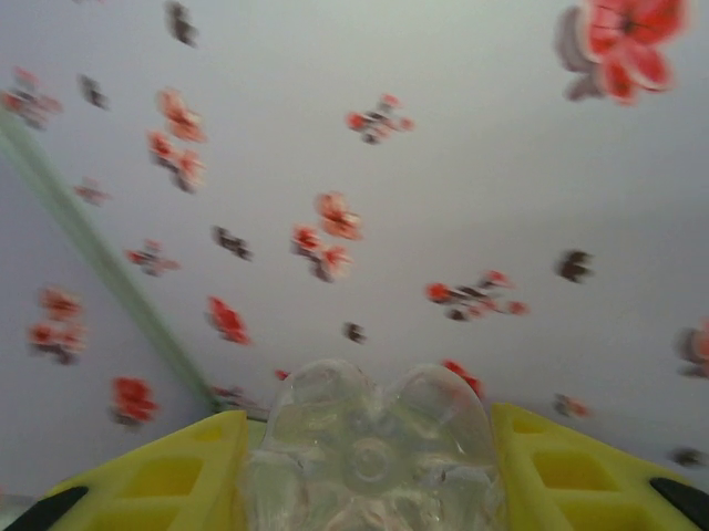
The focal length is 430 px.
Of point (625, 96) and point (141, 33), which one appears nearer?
point (625, 96)

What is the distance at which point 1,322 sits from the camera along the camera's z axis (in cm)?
68.6

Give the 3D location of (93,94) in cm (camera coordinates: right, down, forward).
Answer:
(-36.4, -23.7, 58.8)

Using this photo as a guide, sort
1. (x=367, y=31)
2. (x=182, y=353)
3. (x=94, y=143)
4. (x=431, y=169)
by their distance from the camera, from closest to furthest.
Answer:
(x=367, y=31), (x=431, y=169), (x=94, y=143), (x=182, y=353)

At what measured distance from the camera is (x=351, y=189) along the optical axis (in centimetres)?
51.6

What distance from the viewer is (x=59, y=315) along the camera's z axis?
0.755 metres

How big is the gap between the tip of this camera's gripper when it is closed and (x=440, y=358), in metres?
0.551

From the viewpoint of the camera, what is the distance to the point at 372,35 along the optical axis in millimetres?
403

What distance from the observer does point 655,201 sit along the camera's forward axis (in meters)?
0.389

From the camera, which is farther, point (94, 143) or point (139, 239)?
point (139, 239)

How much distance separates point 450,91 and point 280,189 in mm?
251

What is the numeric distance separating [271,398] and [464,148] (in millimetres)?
662

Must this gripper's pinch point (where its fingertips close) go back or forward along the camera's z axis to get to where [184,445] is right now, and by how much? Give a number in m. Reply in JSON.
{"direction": "back", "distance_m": 0.019}

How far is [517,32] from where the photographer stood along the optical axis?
0.356 meters

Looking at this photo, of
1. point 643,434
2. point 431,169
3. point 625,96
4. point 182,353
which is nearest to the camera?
point 625,96

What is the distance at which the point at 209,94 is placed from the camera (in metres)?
0.514

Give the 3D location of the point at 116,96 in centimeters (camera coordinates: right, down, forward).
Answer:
(-32.4, -22.8, 57.5)

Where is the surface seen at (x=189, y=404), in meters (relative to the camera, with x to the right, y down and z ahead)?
(-0.378, 0.312, 0.969)

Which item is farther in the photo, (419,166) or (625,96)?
(419,166)

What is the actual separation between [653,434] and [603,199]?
34.1 centimetres

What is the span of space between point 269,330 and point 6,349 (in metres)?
0.419

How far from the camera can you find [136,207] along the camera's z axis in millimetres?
701

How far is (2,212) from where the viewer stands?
0.691m

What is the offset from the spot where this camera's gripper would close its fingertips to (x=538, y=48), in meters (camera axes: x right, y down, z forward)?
(0.150, -0.219, 0.264)

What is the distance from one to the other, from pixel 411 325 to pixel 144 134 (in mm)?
459

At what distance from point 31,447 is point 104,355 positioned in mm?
179

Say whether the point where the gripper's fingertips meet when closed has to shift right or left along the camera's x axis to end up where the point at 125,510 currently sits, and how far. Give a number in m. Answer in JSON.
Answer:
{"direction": "left", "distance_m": 0.033}
